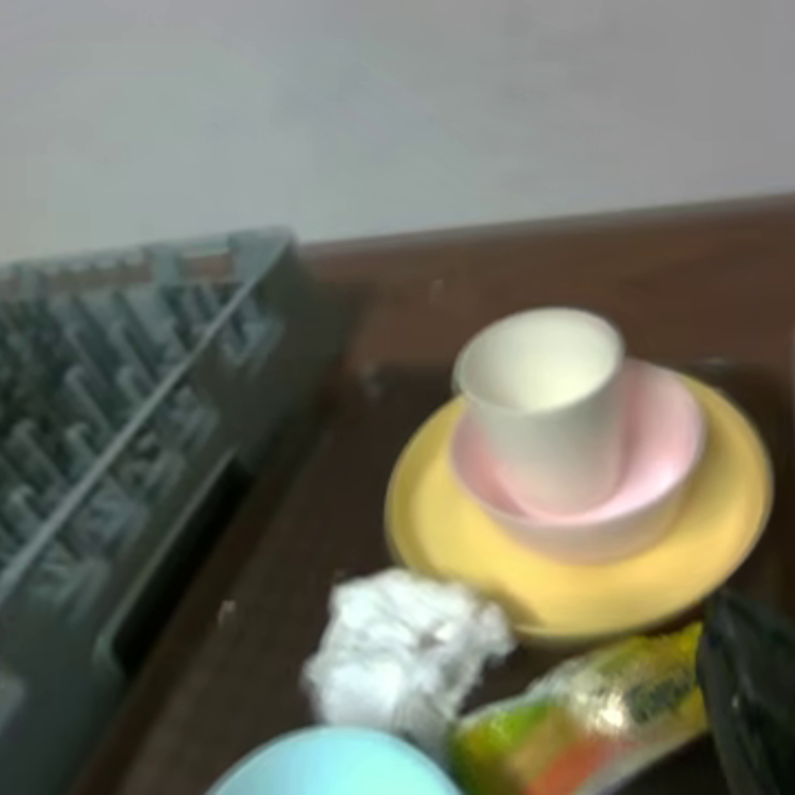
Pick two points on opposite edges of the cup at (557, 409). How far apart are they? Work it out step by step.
Physical size ≈ 6.6 cm
Opposite edges: (474, 412), (622, 408)
Size in the image = √((622 − 474)² + (412 − 408)²) = 148 px
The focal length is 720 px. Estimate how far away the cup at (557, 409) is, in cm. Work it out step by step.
Distance from the camera = focal length × physical size ÷ size in the image = 720 × 6.6 ÷ 148 = 32.1 cm
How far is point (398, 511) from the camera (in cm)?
38.7
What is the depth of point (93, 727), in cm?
37.0
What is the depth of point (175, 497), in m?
0.426
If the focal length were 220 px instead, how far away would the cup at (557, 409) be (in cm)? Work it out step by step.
Distance from the camera = focal length × physical size ÷ size in the image = 220 × 6.6 ÷ 148 = 9.8 cm
